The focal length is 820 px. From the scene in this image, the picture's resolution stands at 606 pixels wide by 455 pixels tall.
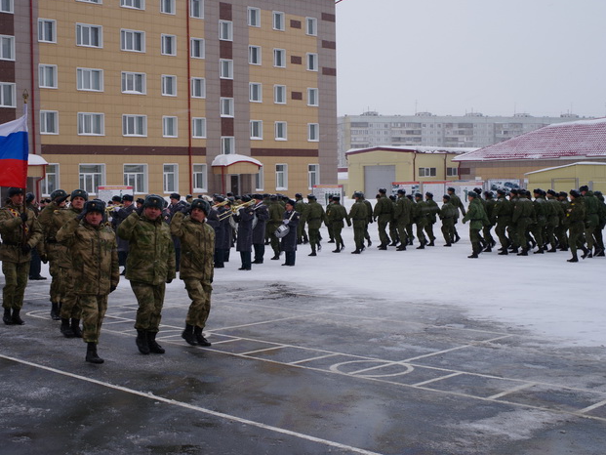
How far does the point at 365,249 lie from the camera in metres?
27.2

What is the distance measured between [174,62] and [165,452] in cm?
4285

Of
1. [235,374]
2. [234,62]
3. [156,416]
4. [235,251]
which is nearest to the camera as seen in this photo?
[156,416]

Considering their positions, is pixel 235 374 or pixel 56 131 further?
pixel 56 131

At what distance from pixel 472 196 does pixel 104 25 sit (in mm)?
27566

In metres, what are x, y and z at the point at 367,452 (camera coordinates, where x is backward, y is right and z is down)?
(-6.24, 0.48, 1.69)

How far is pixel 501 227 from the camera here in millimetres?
24125

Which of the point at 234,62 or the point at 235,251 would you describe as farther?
the point at 234,62

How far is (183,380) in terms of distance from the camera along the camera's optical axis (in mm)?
8583

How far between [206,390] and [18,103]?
119 ft

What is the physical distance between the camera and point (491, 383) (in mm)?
8560

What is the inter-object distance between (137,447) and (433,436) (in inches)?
92.5

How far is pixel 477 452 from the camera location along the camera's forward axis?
6.27 metres

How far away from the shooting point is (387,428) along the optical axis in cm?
691

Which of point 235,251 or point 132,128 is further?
point 132,128

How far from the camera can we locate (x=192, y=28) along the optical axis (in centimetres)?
4756

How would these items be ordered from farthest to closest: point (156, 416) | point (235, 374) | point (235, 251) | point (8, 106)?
point (8, 106) > point (235, 251) > point (235, 374) > point (156, 416)

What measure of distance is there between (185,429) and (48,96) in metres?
38.3

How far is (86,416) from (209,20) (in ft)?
143

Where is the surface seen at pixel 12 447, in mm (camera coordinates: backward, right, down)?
(-6287, -2246, 1700)

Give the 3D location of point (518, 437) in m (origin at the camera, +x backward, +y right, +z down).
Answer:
(-6.65, 1.71, 1.67)

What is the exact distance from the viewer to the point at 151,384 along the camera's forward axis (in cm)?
841

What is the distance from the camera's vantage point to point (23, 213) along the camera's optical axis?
12191 mm
